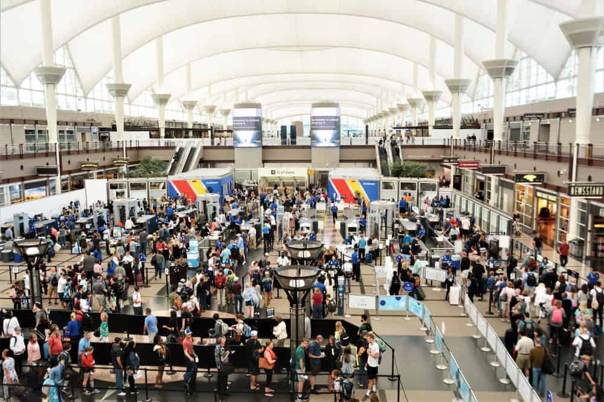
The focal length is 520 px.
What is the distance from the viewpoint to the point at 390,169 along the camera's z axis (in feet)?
126

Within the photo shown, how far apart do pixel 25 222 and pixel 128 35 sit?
92.4ft

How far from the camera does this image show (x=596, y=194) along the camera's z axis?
51.0ft

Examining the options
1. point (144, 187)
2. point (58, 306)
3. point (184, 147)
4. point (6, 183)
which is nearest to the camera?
point (58, 306)

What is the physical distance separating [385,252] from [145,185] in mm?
16672

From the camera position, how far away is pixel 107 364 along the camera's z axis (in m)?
10.7

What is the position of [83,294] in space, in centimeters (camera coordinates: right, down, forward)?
(-548, 235, 1302)

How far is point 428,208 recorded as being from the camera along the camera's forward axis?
1070 inches

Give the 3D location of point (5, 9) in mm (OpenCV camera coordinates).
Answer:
(-17363, -11181, 30438)

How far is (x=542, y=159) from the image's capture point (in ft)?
73.6

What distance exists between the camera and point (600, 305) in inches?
486

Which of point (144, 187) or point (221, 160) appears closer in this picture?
point (144, 187)

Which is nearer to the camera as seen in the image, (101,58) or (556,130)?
(556,130)

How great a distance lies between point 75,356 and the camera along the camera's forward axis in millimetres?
11109

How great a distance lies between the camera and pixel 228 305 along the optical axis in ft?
49.2

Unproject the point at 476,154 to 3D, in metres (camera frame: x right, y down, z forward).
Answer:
(11.11, -2.99, 33.19)

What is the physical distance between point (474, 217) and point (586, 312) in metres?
14.0

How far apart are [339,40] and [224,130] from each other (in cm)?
2777

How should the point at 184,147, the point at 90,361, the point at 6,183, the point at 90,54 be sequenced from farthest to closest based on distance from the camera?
the point at 90,54 > the point at 184,147 > the point at 6,183 > the point at 90,361

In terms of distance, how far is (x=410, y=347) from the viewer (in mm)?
11852

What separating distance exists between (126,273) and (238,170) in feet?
83.4

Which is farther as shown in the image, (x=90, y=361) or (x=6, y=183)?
(x=6, y=183)

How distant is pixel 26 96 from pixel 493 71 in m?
37.7
